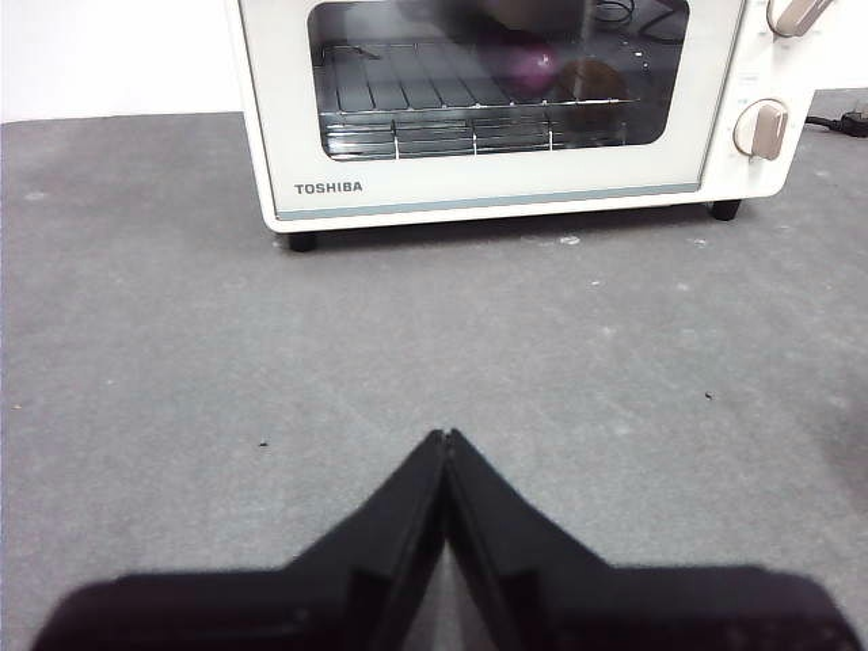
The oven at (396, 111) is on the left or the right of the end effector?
Left

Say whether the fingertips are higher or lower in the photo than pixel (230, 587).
Higher

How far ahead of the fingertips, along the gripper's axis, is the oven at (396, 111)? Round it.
Roughly 29 centimeters

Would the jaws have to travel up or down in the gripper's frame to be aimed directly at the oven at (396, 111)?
Up

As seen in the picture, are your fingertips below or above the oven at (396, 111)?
Below

